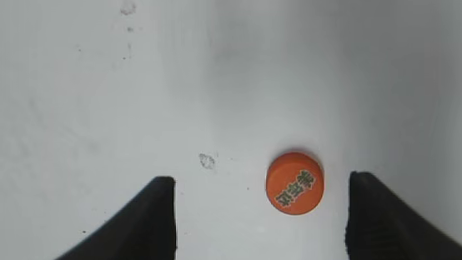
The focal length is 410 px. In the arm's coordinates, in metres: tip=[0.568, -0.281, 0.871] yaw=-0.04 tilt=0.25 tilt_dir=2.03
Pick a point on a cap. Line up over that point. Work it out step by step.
Cap: at (293, 183)
Spot straight below the gripper: (280, 136)
Offset right in the image ≈ 0.008 m
Offset up in the image ≈ -0.021 m
Image right, in the arm's axes = (cos(yaw), sin(yaw)) = (cos(-0.04), sin(-0.04)) = (0.999, -0.040)
Image up, in the arm's axes = (-sin(yaw), cos(yaw)) = (0.040, 0.999)
Move = offset right × image right + offset up × image up = 0.008 × (0.999, -0.040) + (-0.021) × (0.040, 0.999) = (0.007, -0.021) m
Goal = tip + move = (0.568, -0.281) + (0.007, -0.021) = (0.575, -0.302) m
Length of the move = √(0.007² + (-0.021)²) = 0.022 m
Already lined up (within 0.02 m)? 0.022 ≥ 0.02, so no
